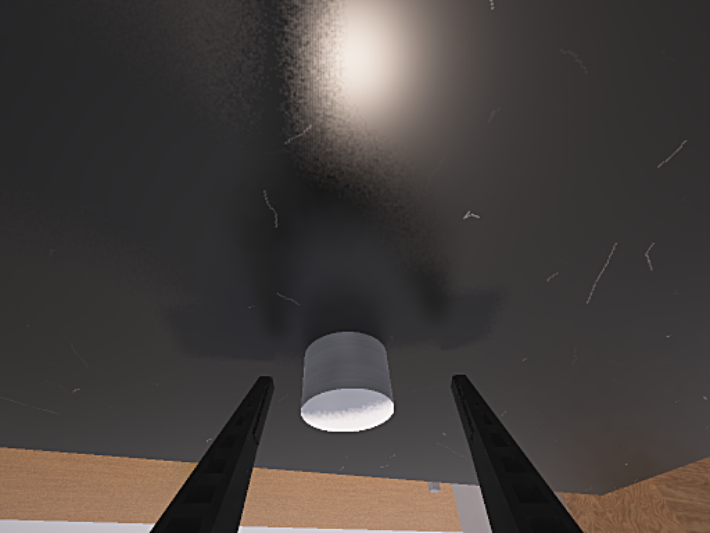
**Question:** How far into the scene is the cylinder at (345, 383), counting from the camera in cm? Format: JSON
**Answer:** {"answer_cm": 13.0}

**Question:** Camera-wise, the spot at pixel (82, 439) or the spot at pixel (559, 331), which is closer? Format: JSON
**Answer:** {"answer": "spot at pixel (559, 331)"}

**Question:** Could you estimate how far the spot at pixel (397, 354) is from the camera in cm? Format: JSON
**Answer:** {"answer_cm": 16.3}

